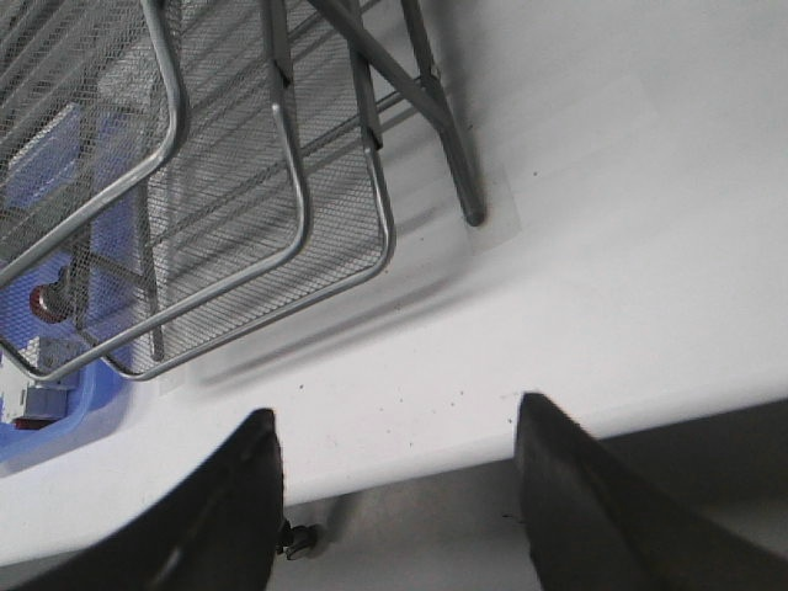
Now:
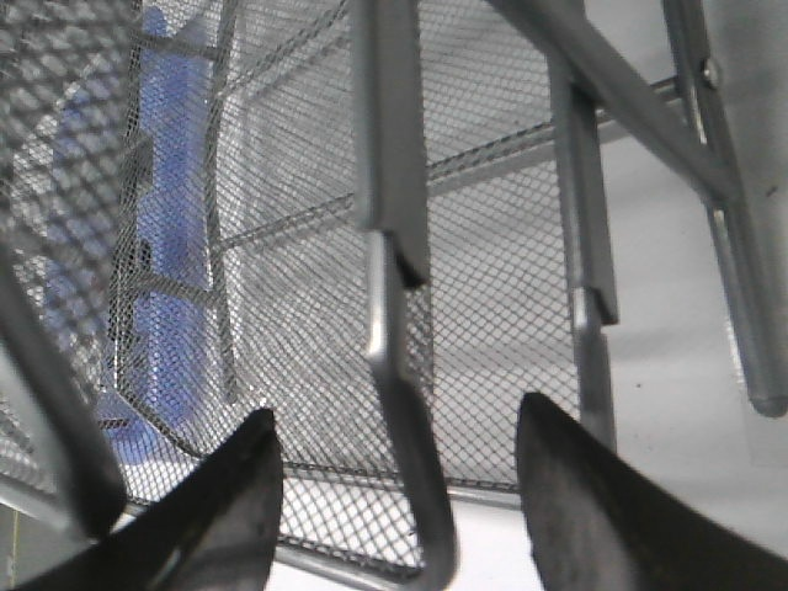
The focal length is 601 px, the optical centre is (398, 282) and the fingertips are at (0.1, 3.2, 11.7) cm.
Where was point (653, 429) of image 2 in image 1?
[430, 258]
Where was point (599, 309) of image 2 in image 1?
[373, 139]
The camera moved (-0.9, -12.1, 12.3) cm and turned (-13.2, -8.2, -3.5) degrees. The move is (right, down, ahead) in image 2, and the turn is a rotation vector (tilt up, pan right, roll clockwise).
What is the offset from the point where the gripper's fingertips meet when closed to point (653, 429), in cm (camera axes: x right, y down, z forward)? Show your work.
Match in image 1: (430, 258)
Lens distortion: small
Without the rotation = (430, 258) rotated by (13.2, 8.2, 3.5) degrees = (527, 118)
Shift in y = 118 - 429 = -311 px
Pixels from centre = 118 - 282 = -164 px
Depth = (focal length · move down - pixels from centre · move ahead) / shift = (601 · (-12.1) - (-164) · 12.3) / (-311) = (-7272.1 - (-2017.2)) / (-311) = -5254.9 / (-311) = 16.9 cm
Right of the camera = (x - centre x) · depth / focal length = (653 - 398) · 16.9 / 601 = 7.2 cm
Down from the camera = (y - centre y) · depth / focal length = (429 - 282) · 16.9 / 601 = 4.1 cm
From the fingertips = (right, down, depth) - fingertips = (7.2, 4.1, 16.9) - (0.1, 3.2, 11.7) = (7.1, 0.9, 5.2) cm
Between the fingers? no
